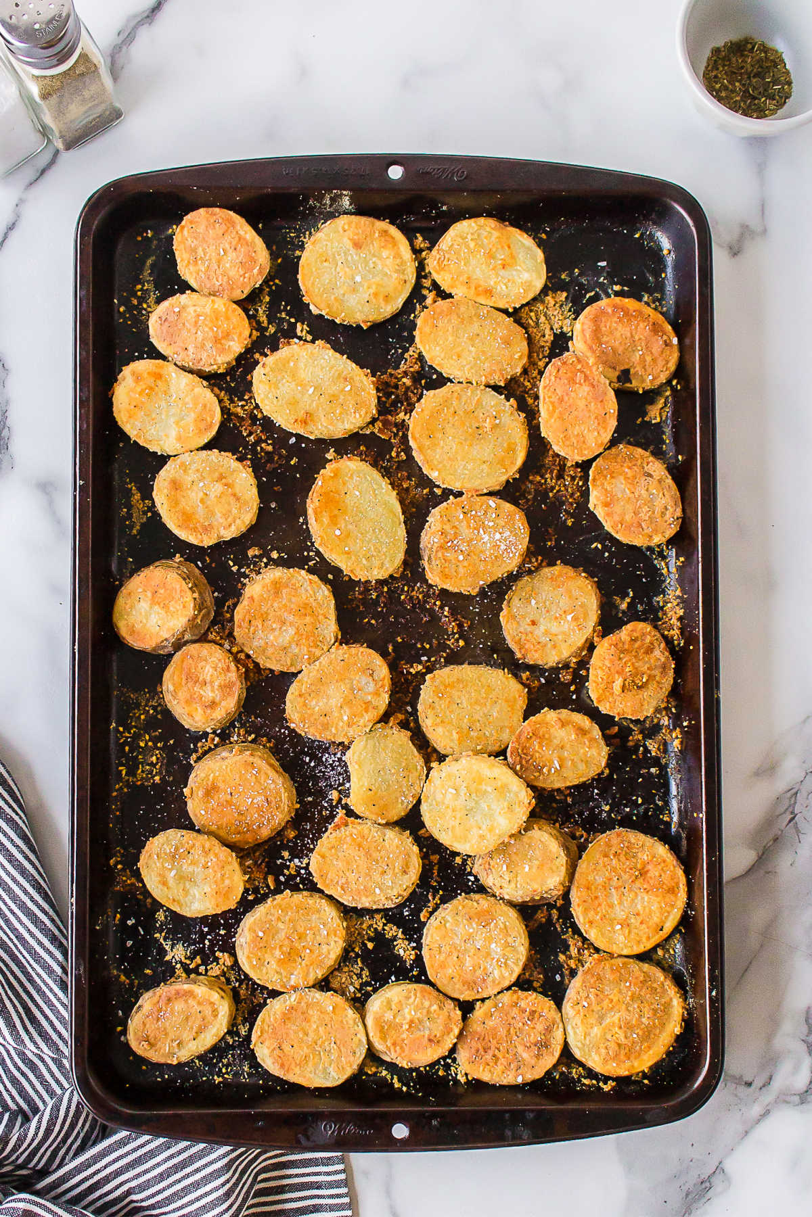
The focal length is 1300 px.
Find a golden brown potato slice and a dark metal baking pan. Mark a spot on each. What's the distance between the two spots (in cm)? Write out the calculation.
Golden brown potato slice: pixel (357, 520), depth ≈ 57.7 cm
Dark metal baking pan: pixel (392, 623), depth ≈ 58.7 cm
Difference in the image plane ≈ 4.8 cm
Depth difference = 58.7 − 57.7 = 1.0 cm
Distance = √(difference in the image plane² + depth difference²) = √(4.8² + 1.0²) = 4.9 cm
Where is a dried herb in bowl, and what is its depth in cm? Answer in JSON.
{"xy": [749, 77], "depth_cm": 60.3}
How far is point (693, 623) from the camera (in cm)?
58.0
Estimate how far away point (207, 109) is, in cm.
61.0
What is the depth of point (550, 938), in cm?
58.6
